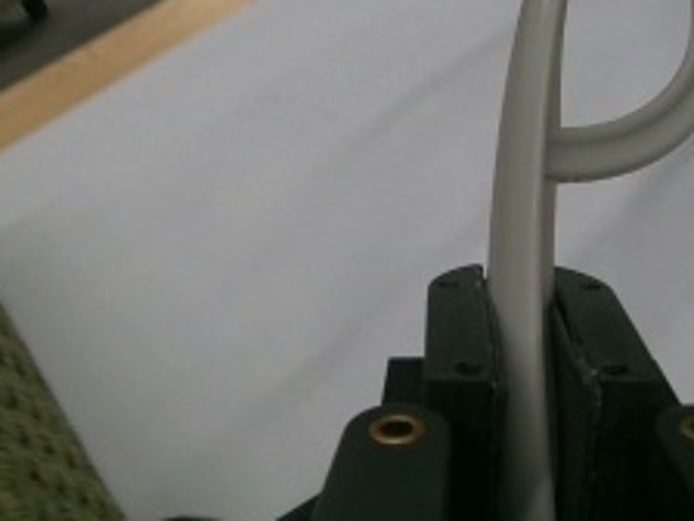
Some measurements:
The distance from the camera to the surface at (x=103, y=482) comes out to 270 mm.
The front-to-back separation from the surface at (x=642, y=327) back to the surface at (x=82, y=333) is 72 mm.
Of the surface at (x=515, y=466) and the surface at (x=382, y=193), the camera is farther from the surface at (x=382, y=193).
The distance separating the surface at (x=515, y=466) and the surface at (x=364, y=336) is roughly 199 mm.
